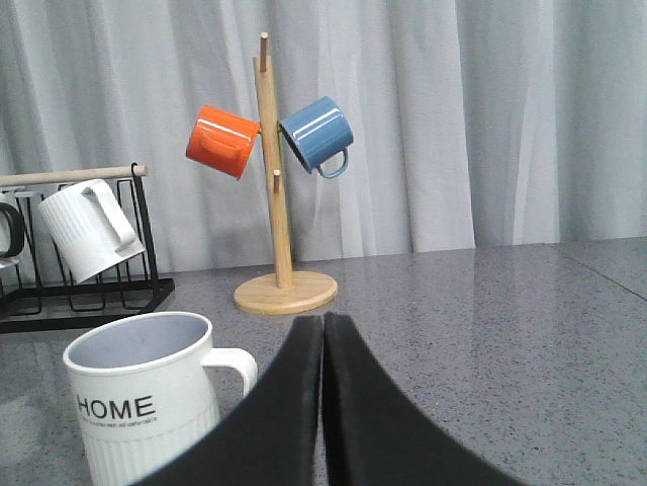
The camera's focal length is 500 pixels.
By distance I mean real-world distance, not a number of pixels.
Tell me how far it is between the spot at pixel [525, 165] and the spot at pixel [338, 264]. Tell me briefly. Somewhere around 0.322 m.
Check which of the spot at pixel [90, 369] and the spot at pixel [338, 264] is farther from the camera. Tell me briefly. The spot at pixel [338, 264] is further away.
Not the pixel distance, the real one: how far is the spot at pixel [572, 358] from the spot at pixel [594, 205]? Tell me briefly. The distance is about 0.437 m.
